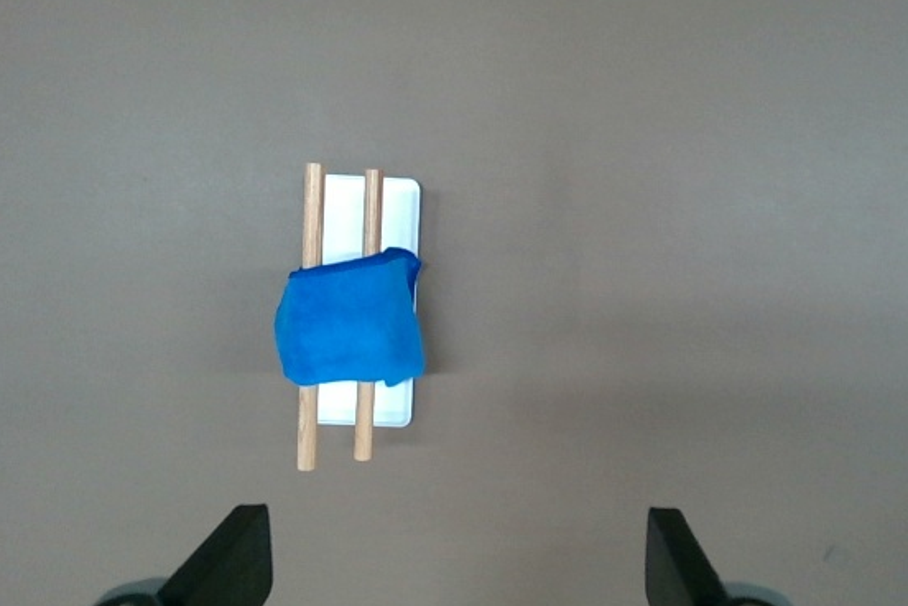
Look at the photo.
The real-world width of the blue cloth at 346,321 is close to 11.2 cm.
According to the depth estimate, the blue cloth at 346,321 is 49.7 cm from the camera.
